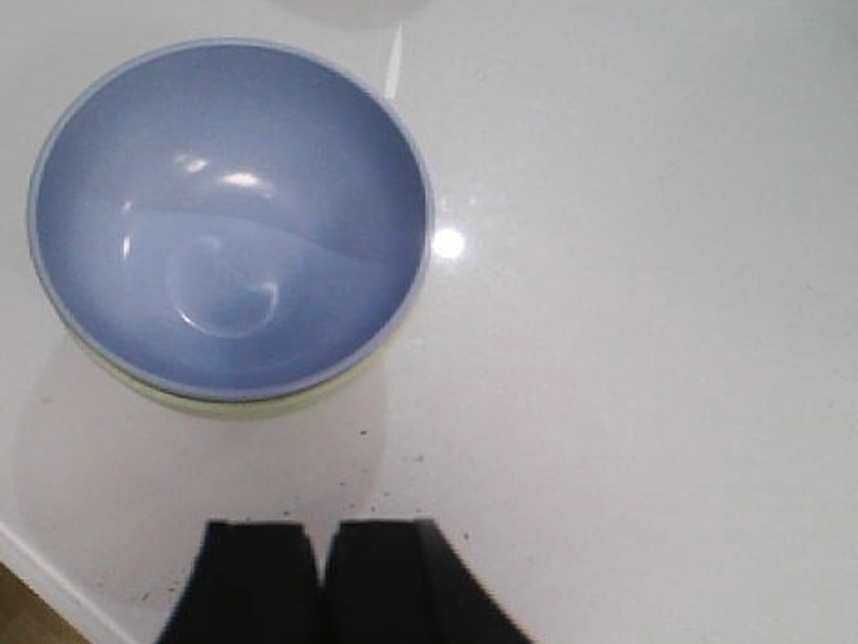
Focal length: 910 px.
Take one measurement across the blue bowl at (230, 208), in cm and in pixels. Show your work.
Physical span ~ 13.3 cm
Edges: (30, 222), (429, 222)
Span in pixels = 429 - 30 = 399 px
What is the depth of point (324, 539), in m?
0.329
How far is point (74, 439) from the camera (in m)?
0.343
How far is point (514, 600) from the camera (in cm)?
32.2
